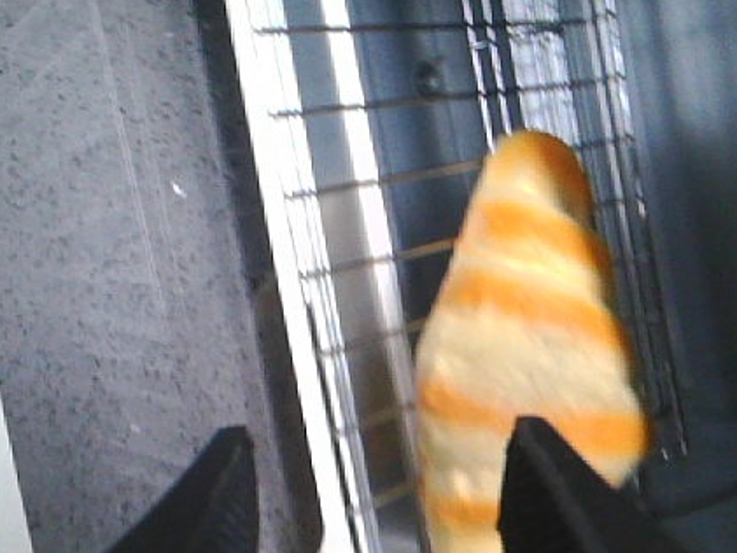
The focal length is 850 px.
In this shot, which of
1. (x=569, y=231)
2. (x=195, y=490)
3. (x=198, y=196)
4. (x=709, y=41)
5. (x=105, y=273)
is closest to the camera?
(x=195, y=490)

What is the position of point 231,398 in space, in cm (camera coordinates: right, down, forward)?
(-4.8, 4.3, 30.4)

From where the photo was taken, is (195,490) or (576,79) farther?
(576,79)

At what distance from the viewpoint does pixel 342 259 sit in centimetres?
29.1

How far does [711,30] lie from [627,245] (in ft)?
0.334

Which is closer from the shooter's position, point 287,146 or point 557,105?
point 287,146

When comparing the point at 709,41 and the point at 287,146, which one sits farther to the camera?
the point at 709,41

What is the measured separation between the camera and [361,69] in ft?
1.003

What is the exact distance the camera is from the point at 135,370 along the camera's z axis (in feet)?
0.925

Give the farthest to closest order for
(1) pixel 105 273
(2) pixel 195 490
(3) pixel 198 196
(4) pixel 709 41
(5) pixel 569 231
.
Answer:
(4) pixel 709 41 > (3) pixel 198 196 > (1) pixel 105 273 > (5) pixel 569 231 > (2) pixel 195 490

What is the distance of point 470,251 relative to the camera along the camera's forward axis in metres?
0.258

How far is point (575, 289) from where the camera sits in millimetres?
249

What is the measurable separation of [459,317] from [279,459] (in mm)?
101

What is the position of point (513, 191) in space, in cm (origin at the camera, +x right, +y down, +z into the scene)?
(4.5, -2.6, 26.4)

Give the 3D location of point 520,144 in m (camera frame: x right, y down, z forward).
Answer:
(0.050, -0.044, 0.280)

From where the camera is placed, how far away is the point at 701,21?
1.215ft

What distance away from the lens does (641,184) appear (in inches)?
15.85

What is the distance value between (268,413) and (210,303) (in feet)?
0.150

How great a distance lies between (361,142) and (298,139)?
1.11 inches

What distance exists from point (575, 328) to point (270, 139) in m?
0.112

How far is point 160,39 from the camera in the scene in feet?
0.976

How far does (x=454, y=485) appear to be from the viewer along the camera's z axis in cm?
24.4

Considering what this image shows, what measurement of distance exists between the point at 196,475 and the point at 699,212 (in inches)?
13.74
